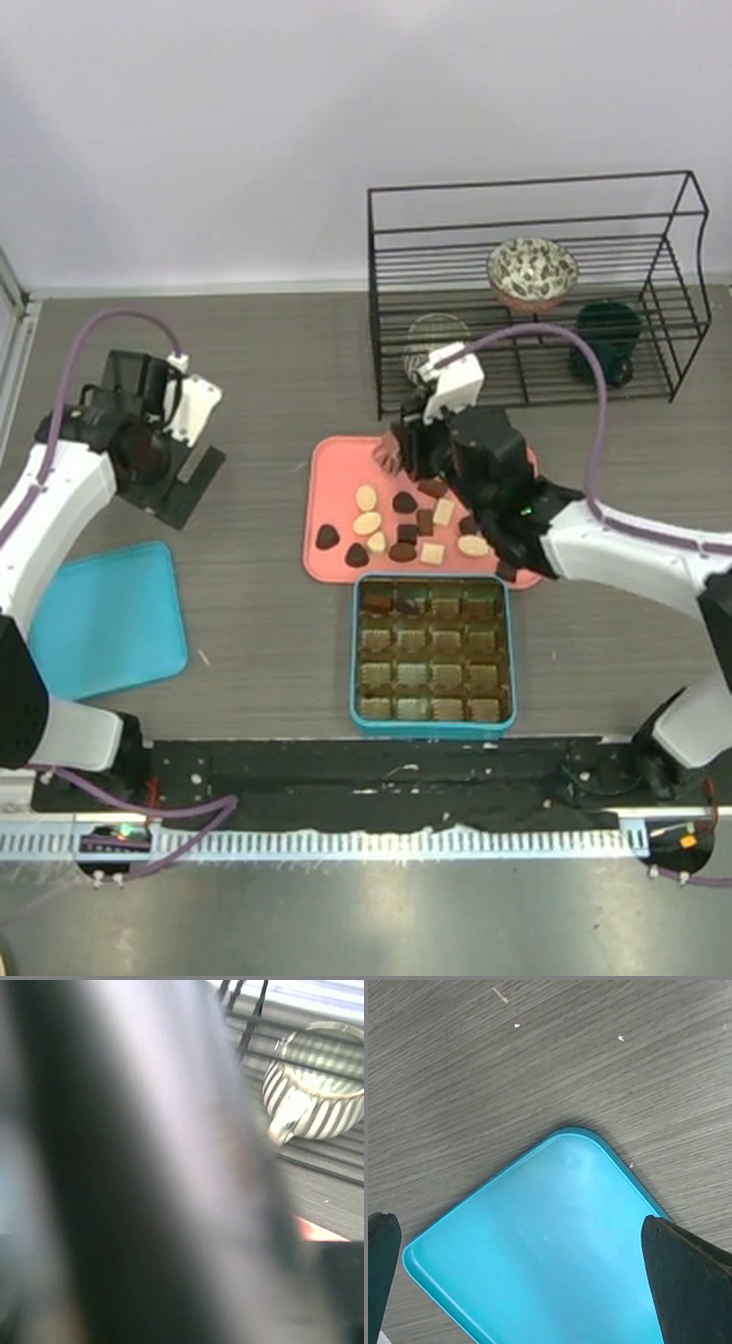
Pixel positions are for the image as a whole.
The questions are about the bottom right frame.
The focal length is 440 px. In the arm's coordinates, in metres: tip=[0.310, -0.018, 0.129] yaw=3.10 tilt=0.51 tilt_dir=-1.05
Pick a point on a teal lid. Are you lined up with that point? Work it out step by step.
Teal lid: at (550, 1255)
Going straight down, the gripper lands at: (578, 1116)
Gap right in the image ≈ -0.013 m
Gap up in the image ≈ -0.101 m
Image right, in the arm's axes = (cos(yaw), sin(yaw)) = (cos(3.10), sin(3.10)) = (-0.999, 0.042)
Image up, in the arm's axes = (-sin(yaw), cos(yaw)) = (-0.042, -0.999)
Move = gap right × image right + gap up × image up = -0.013 × (-0.999, 0.042) + (-0.101) × (-0.042, -0.999) = (0.017, 0.100) m
New position = tip + move = (0.310, -0.018) + (0.017, 0.100) = (0.327, 0.082) m
Length of the move = √(0.017² + 0.100²) = 0.101 m
Lined up (within 0.02 m)? 0.101 ≥ 0.02, so no
